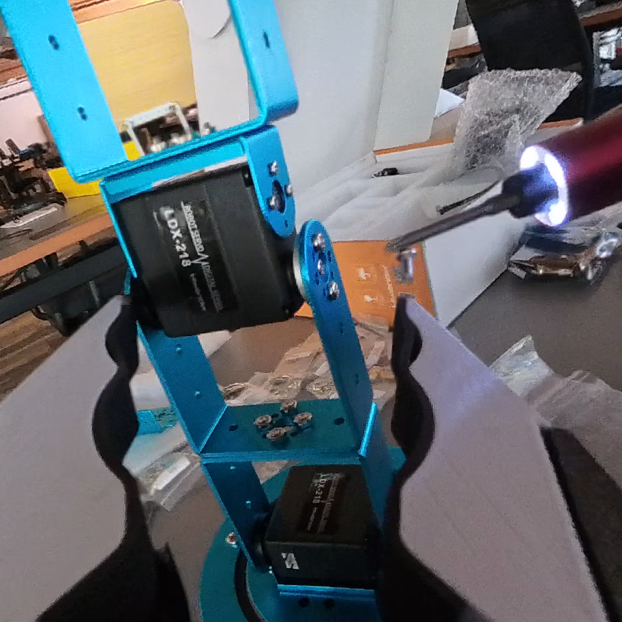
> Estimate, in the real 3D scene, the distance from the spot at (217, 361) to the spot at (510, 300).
That's roughly 28.6cm.
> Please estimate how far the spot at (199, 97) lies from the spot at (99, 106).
Roughly 41.4cm in a straight line.
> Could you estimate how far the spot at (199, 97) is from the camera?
Close to 53.5cm.
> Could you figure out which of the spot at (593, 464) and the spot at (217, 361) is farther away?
The spot at (217, 361) sits farther back.
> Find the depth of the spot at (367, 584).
18.6cm from the camera.
